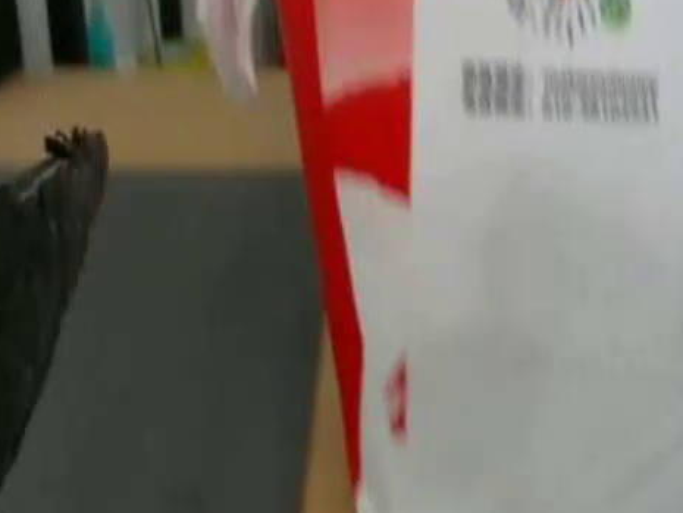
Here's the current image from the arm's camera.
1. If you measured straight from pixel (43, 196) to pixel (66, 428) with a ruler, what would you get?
0.306 m.
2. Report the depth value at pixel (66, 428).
0.387 m.
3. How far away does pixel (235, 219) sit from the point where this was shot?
0.565 m.
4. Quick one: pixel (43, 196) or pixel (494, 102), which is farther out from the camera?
Pixel (494, 102).
